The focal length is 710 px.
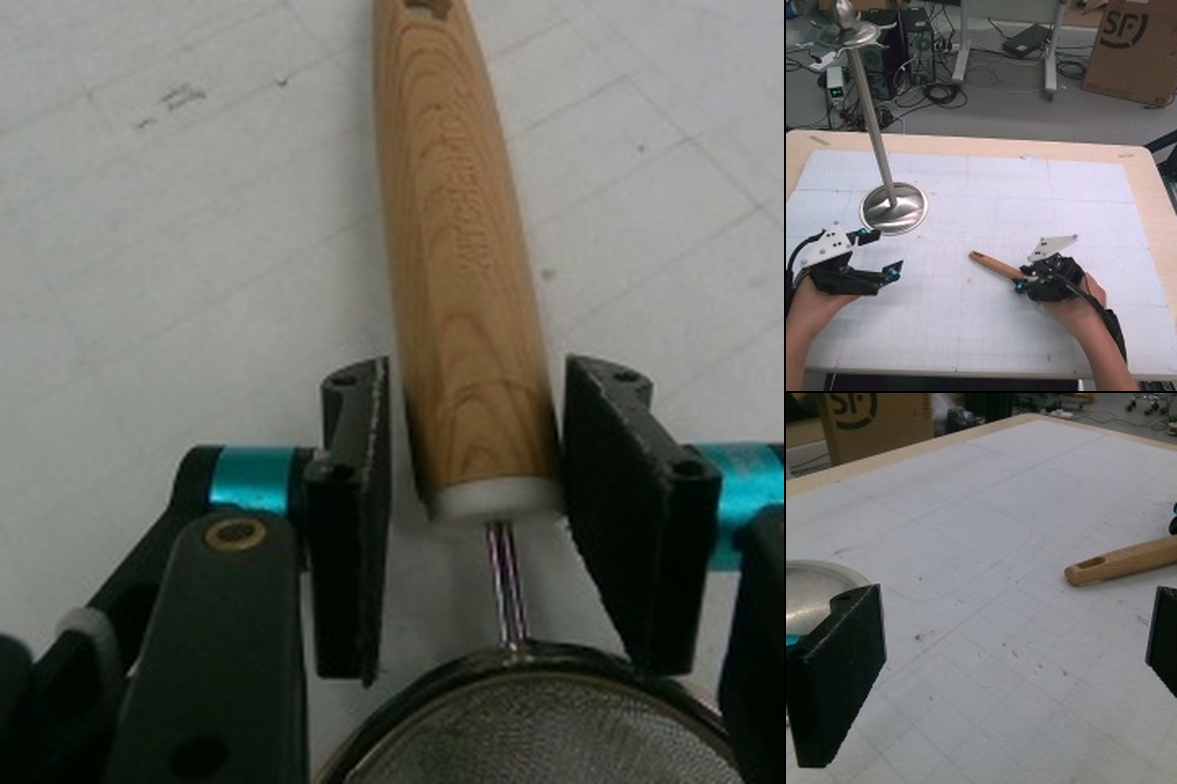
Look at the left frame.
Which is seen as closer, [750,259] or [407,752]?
[407,752]

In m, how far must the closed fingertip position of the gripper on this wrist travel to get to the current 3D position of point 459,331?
0.026

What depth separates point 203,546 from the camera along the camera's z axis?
63mm

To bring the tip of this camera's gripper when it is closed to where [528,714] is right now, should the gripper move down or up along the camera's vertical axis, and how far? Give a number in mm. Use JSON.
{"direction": "down", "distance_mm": 32}

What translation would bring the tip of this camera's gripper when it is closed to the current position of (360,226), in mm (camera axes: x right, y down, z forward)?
(-17, -37, 20)

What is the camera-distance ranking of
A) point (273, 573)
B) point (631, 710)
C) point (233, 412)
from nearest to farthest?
point (273, 573) < point (631, 710) < point (233, 412)

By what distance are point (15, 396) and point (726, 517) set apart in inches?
4.37

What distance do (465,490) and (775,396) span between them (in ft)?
0.222

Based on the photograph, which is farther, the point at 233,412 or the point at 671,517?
the point at 233,412

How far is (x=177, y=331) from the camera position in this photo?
125 mm

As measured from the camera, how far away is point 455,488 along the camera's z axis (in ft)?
0.269

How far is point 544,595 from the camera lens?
0.335ft

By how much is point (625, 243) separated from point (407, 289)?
0.053 m

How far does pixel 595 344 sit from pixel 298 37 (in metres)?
0.092

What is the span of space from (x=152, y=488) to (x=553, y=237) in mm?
83

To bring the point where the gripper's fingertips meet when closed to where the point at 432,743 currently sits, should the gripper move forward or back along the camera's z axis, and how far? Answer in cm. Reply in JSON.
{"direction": "back", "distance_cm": 2.6}

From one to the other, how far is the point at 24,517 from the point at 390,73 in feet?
0.310

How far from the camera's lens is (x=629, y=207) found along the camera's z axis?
0.133 metres

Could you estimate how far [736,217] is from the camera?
132mm

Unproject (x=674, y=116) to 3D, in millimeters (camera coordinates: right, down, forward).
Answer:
(57, -56, 141)

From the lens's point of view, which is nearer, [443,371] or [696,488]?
[696,488]

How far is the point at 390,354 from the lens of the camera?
123 mm

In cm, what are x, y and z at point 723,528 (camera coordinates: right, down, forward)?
(3.3, 1.3, 6.9)

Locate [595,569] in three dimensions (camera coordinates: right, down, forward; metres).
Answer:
(0.023, 0.020, 0.079)

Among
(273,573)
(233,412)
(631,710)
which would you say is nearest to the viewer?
(273,573)

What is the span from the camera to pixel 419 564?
4.23 inches

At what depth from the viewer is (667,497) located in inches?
2.54
